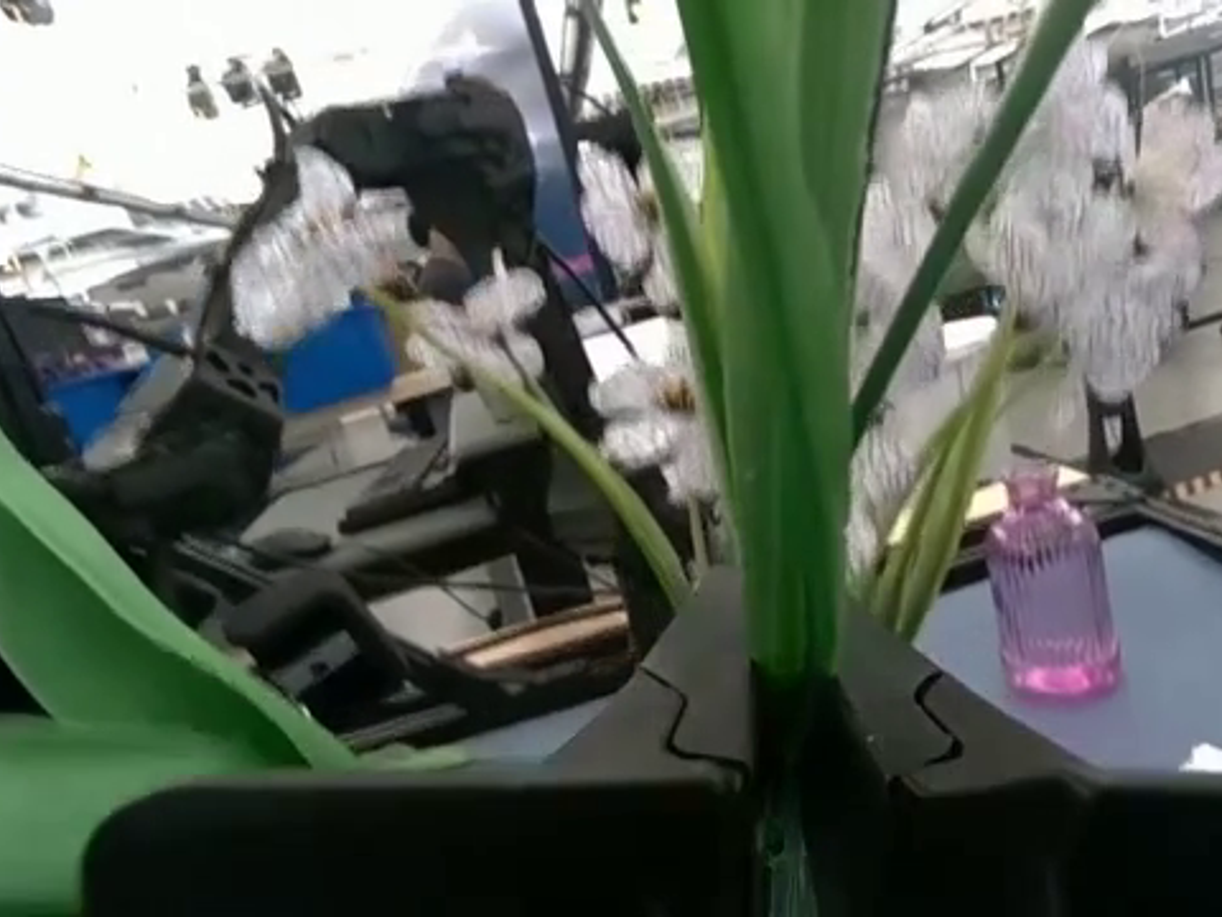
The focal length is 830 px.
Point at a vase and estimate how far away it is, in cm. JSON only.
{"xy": [1045, 548], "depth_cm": 44.3}
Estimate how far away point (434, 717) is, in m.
0.587
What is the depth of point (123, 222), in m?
3.363
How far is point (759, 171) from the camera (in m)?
0.068
